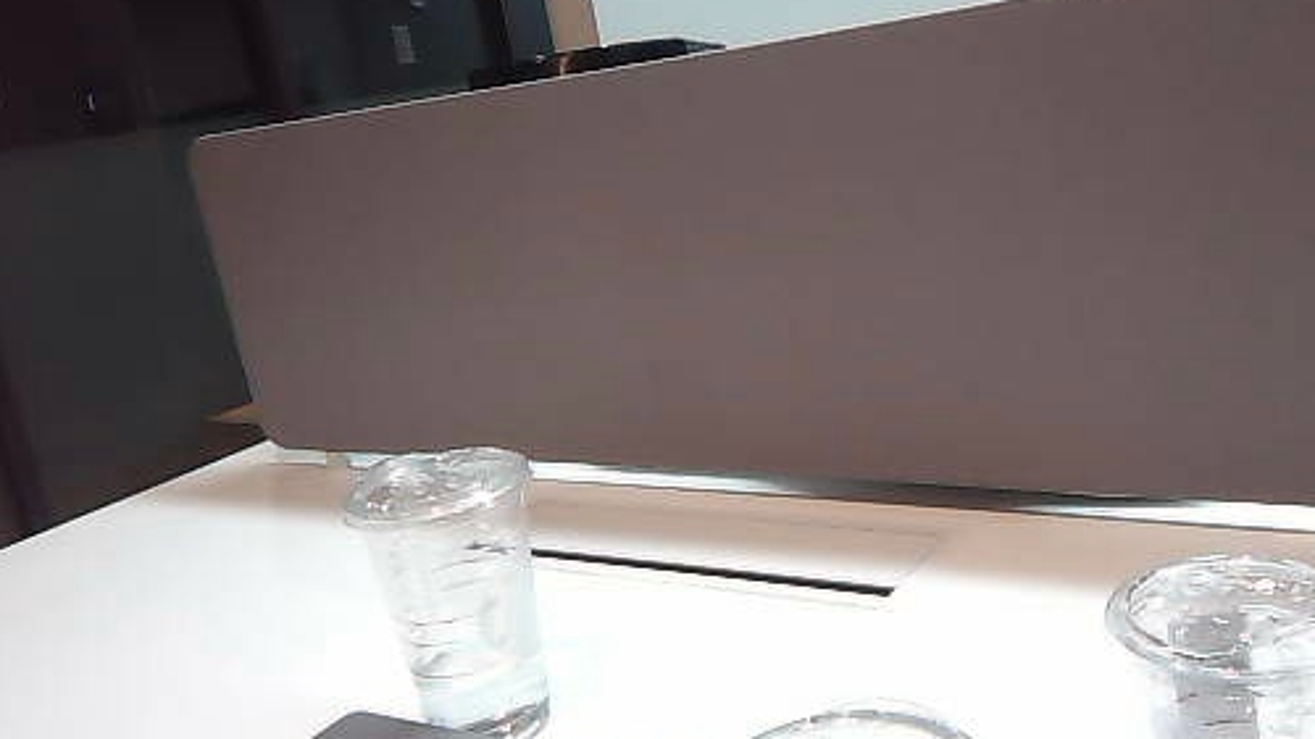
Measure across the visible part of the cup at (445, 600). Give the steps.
Actual size ~ 14.3 cm
Endpoints: (433, 453), (456, 726)
Apparent size = sqrt((456 - 433)**2 + (726 - 453)**2) = 274 px
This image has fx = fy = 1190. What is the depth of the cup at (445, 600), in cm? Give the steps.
Distance = focal length * actual size / apparent size = 1190 * 14.3 / 274 = 62.1 cm
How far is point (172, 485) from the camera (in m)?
1.26
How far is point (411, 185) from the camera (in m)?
1.02
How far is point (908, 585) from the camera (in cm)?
74.7
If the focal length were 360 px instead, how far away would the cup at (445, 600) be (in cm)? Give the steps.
Distance = focal length * actual size / apparent size = 360 * 14.3 / 274 = 18.8 cm
